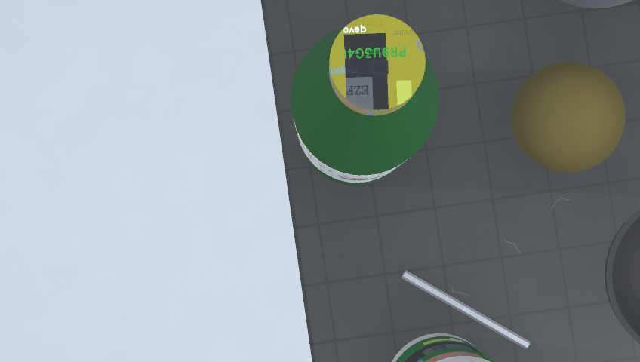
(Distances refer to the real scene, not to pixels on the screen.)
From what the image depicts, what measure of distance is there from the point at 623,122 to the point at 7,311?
43.02 inches

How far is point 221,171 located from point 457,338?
91.8cm

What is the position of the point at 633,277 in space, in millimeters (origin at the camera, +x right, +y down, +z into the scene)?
(167, 52, 539)

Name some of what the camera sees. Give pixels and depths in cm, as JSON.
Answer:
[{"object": "bottle", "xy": [364, 99], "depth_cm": 31.5}]

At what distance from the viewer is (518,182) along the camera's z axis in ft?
1.79

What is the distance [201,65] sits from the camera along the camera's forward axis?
1.42 m

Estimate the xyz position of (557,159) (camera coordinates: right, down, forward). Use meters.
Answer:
(0.118, -0.011, 0.503)

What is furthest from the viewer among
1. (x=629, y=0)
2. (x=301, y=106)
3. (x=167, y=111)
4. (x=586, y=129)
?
(x=167, y=111)

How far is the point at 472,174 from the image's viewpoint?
0.55 m

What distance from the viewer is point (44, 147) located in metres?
1.41

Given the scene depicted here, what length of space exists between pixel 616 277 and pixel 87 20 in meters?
1.05

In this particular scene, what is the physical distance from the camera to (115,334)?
4.601 feet

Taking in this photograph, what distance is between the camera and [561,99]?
1.615 ft

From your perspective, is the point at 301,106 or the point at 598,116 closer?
the point at 301,106

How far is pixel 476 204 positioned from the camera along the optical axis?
54.5cm

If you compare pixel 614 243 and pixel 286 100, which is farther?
pixel 286 100

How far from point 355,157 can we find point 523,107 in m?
0.14

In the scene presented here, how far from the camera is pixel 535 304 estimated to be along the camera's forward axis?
0.54m
